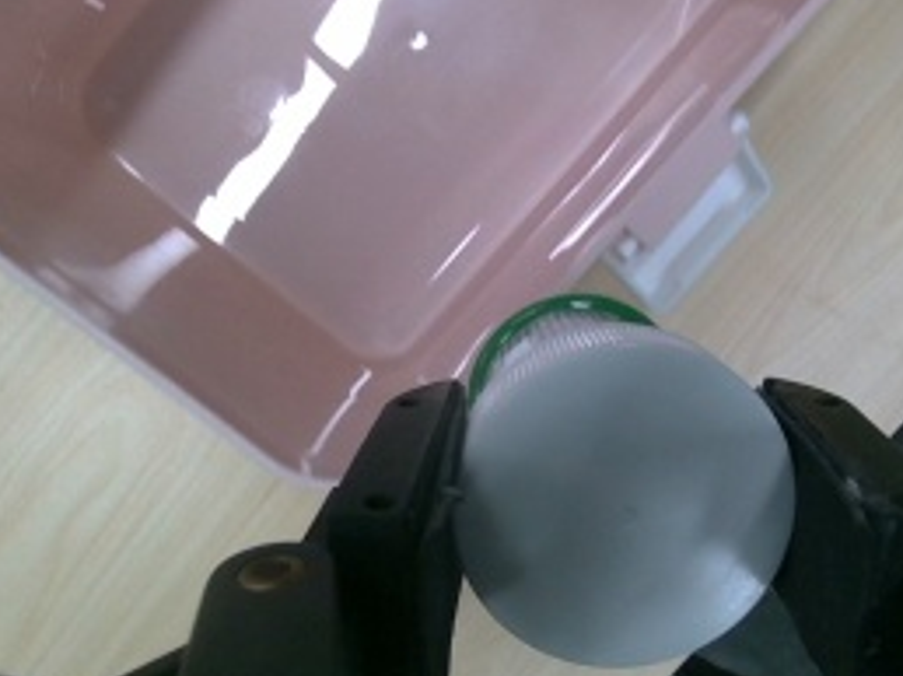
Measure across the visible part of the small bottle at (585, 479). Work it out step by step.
Real span ≈ 3.9 cm
Endpoints: (462, 465), (792, 503)
Span in pixels = √((792 - 462)² + (503 - 465)²) = 332 px
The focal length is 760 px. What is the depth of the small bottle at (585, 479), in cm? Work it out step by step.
Distance from the camera = focal length × real span / span in pixels = 760 × 3.9 / 332 = 8.9 cm
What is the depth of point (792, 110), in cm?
29.8
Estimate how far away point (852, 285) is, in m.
0.318
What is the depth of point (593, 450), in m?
0.088
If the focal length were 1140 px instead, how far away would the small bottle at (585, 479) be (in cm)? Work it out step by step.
Distance from the camera = focal length × real span / span in pixels = 1140 × 3.9 / 332 = 13.4 cm
